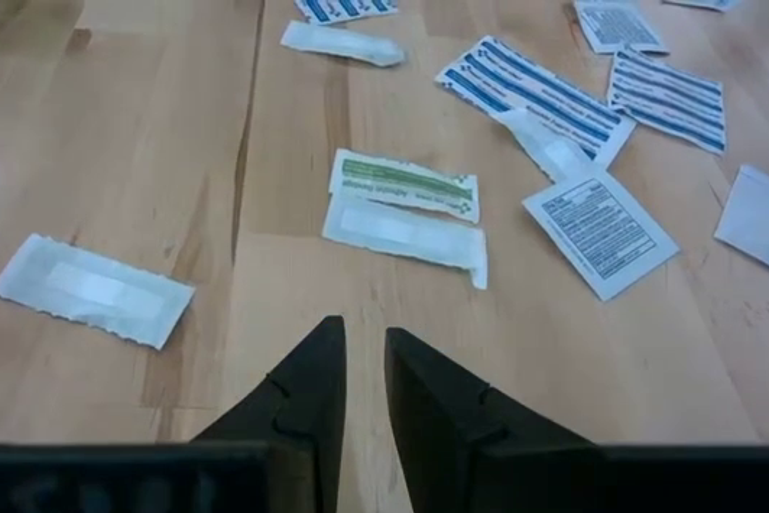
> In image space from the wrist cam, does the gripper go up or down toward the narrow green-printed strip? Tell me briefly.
It's up.
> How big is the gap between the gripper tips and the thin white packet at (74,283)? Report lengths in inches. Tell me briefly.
It measures 4 inches.
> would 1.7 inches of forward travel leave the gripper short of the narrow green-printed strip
yes
